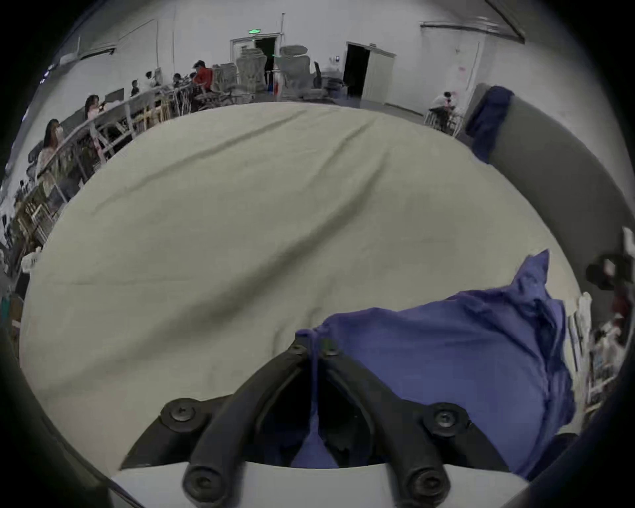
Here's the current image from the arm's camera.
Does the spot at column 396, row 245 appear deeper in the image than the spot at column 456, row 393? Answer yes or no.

Yes.

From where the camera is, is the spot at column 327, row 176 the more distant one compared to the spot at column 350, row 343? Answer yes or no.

Yes.

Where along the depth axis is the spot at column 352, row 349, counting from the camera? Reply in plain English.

Approximately 14.3 cm.

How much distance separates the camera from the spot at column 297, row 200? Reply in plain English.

Approximately 24.1 cm.

